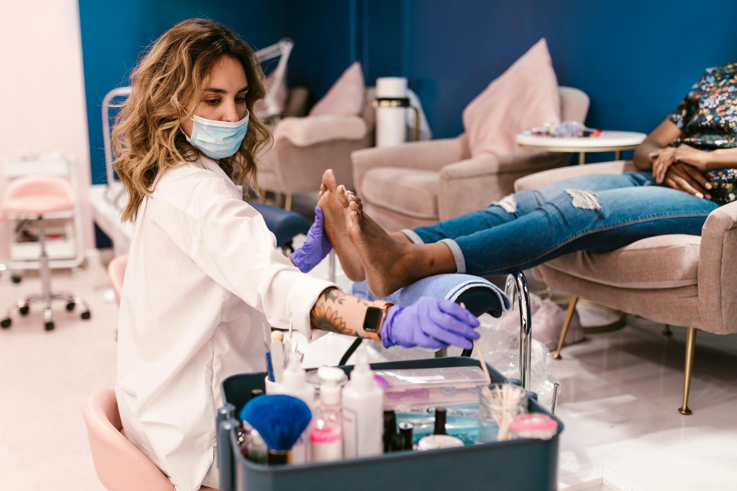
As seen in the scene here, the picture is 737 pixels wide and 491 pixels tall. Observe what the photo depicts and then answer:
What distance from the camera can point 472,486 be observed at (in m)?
0.72

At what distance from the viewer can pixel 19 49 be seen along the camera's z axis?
4133 mm

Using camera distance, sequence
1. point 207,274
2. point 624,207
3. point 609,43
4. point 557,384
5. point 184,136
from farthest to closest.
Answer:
point 609,43, point 624,207, point 557,384, point 184,136, point 207,274

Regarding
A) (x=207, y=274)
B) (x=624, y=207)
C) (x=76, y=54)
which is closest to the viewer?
(x=207, y=274)

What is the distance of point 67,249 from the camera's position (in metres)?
4.09

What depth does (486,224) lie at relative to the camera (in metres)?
1.94

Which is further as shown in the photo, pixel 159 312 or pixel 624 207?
pixel 624 207

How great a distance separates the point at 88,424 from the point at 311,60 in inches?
205

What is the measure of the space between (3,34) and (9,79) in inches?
10.4

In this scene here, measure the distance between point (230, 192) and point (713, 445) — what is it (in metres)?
1.47

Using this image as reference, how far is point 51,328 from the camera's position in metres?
2.98

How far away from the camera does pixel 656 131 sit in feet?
8.26

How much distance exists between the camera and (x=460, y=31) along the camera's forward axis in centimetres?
425

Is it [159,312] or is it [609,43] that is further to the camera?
[609,43]

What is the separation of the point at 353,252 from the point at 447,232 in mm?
351

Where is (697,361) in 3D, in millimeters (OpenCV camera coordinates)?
(1124, 398, 2354)

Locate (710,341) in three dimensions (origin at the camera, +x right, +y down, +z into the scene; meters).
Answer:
(1.26, 0.35, 2.53)

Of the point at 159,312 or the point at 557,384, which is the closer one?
the point at 159,312

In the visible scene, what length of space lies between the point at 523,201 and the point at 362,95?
9.48 ft

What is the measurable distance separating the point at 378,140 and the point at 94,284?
1.93 m

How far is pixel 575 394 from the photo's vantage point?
210cm

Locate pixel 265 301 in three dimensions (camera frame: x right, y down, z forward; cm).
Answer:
(-13, 7, 86)

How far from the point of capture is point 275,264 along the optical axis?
2.84 ft
